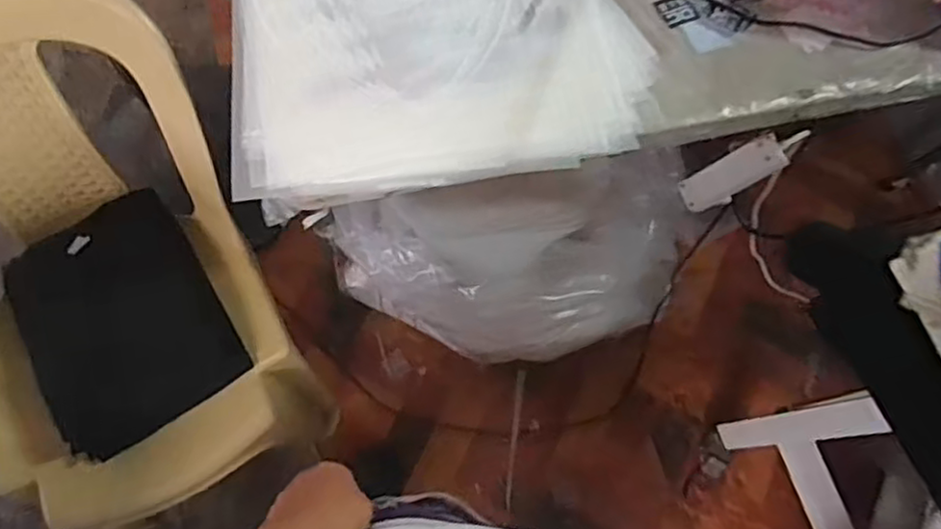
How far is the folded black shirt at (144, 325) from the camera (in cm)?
88.4
